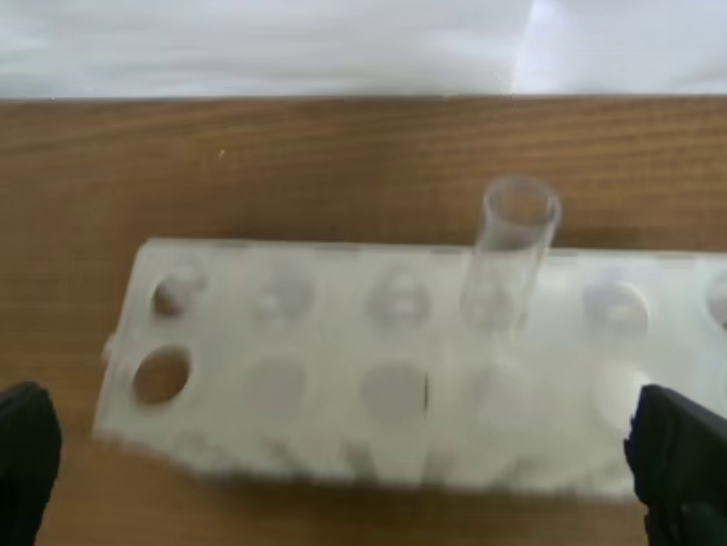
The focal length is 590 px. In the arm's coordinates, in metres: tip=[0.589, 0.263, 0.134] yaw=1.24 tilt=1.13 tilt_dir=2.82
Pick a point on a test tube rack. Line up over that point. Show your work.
Test tube rack: pixel (306, 395)
Where the gripper would land: (367, 469)
Error right in the picture ~ -0.017 m
Error up in the picture ~ 0.018 m
Picture right, in the arm's axes = (cos(yaw), sin(yaw)) = (cos(1.24), sin(1.24)) = (0.325, 0.946)
Picture up, in the arm's axes = (-sin(yaw), cos(yaw)) = (-0.946, 0.325)
Move = error right * picture right + error up * picture up = -0.017 * (0.325, 0.946) + 0.018 * (-0.946, 0.325) = (-0.023, -0.010) m
New position = tip + move = (0.589, 0.263) + (-0.023, -0.010) = (0.566, 0.253) m
Length of the move = sqrt((-0.023)**2 + (-0.010)**2) = 0.025 m
Already lined up (within 0.02 m)? 0.025 >= 0.02, so no
